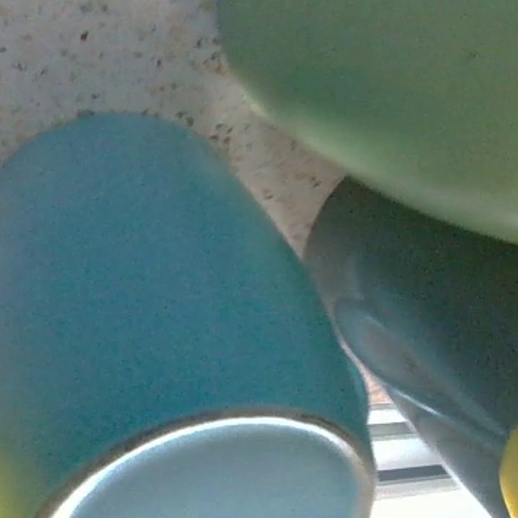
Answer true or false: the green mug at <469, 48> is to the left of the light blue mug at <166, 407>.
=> false
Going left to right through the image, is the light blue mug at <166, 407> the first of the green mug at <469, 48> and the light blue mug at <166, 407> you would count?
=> yes
